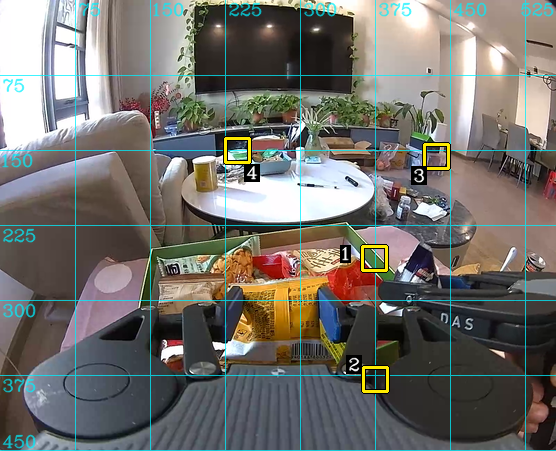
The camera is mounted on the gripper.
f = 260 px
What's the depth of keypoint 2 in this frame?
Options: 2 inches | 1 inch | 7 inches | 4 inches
2 inches
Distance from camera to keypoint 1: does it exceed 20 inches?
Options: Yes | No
No
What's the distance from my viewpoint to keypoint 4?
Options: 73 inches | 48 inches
48 inches
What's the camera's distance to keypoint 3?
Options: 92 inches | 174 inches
92 inches
